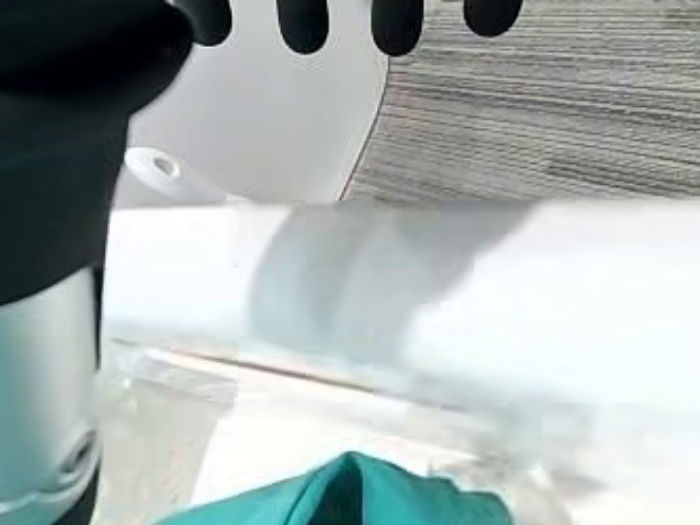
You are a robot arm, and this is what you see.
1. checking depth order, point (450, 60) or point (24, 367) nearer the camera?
Point (24, 367).
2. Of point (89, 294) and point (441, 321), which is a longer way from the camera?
Point (441, 321).
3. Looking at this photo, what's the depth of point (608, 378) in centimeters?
13.3 centimeters.
